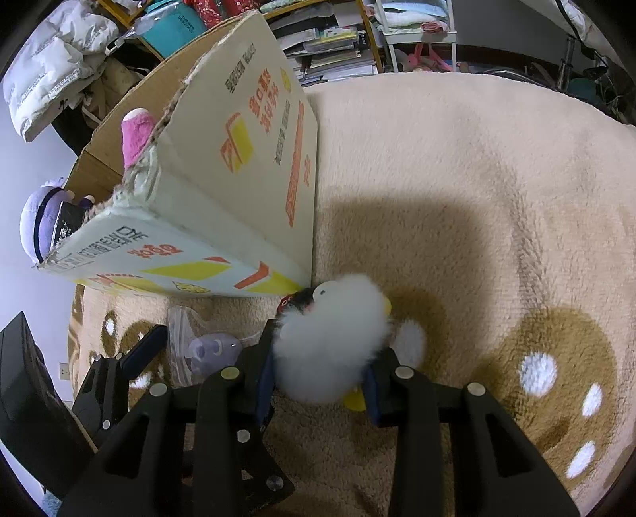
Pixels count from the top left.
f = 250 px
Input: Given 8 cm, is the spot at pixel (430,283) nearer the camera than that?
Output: No.
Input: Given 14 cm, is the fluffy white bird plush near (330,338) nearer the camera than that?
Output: Yes.
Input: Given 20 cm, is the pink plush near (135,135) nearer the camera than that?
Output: Yes.
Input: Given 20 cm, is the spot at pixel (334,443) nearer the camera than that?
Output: Yes.
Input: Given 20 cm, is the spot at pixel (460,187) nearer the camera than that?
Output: Yes.
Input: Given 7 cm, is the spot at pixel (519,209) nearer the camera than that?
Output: No.
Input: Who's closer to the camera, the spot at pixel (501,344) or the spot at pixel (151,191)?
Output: The spot at pixel (151,191).
